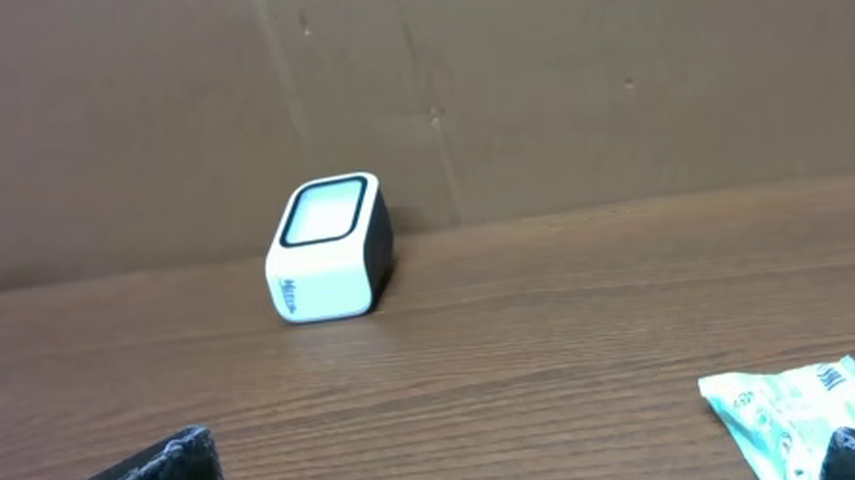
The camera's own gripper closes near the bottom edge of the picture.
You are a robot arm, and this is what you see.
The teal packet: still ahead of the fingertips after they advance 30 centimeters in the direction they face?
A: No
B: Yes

A

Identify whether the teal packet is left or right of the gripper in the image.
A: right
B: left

A

